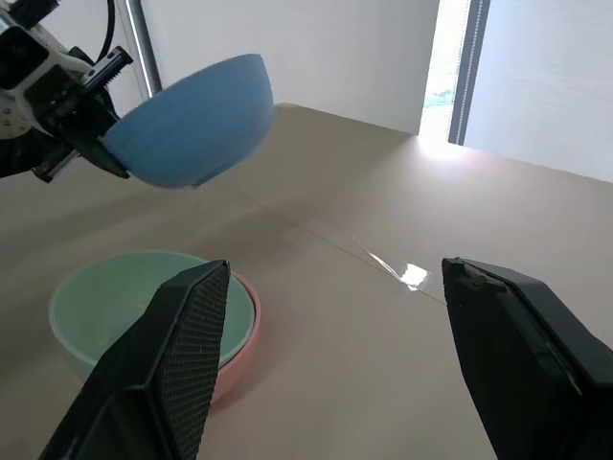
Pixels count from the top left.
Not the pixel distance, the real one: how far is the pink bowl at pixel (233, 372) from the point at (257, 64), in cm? 22.4 cm
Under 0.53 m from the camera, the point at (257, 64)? yes
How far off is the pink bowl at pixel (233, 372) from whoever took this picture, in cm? 24.5 cm
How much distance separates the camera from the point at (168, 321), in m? 0.067 m
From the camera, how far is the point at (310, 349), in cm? 31.3 cm
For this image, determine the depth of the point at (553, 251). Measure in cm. 41.8 cm
